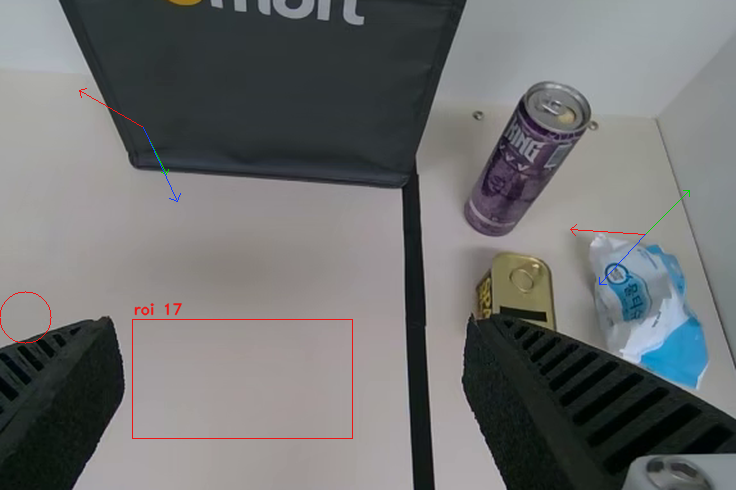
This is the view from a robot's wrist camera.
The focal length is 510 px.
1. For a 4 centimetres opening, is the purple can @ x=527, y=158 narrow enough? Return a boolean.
False
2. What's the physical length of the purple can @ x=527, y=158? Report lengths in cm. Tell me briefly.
15.5 centimetres or so.
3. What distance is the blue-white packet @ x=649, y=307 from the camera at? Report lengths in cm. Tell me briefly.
43.4 centimetres or so.
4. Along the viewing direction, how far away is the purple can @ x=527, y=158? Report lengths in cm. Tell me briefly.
Depth: 41.6 centimetres.
